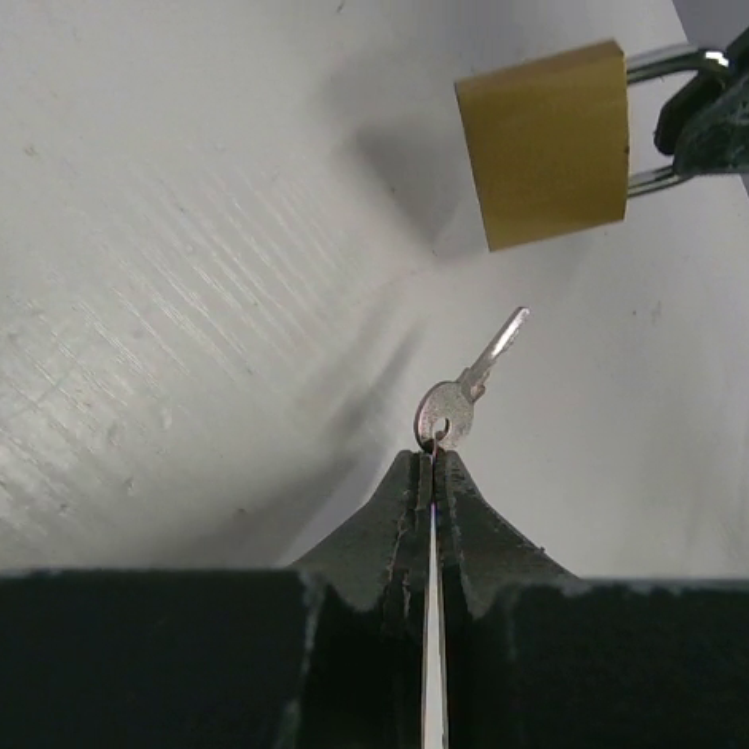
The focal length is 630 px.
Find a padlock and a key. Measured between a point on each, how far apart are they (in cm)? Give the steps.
Padlock: at (544, 120), depth ~ 14.3 cm
Key: at (444, 414), depth ~ 14.2 cm
Offset across the image ~ 7.2 cm
Depth offset = 14.3 - 14.2 = 0.1 cm
Straight-line distance = sqrt(offset across the image**2 + depth offset**2) = sqrt(7.2**2 + 0.1**2) = 7.2 cm
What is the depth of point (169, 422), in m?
0.124
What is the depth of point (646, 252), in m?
0.298
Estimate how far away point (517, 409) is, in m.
0.207
